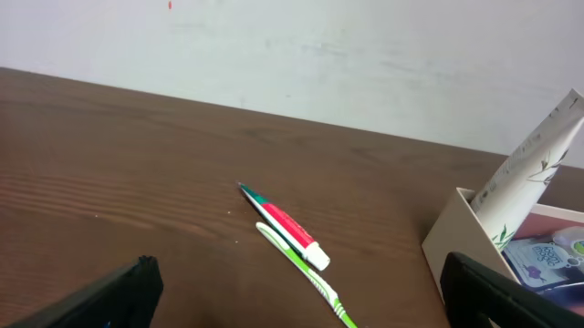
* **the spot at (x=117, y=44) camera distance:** 22 inches
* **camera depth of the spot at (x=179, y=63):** 22 inches
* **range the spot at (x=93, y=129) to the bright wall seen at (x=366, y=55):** 19 inches
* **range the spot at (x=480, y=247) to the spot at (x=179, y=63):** 22 inches
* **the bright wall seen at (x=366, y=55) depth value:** 22 inches
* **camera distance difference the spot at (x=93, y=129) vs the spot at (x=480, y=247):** 8 inches
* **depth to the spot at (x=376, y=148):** 23 inches
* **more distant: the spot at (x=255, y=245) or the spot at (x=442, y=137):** The spot at (x=442, y=137)
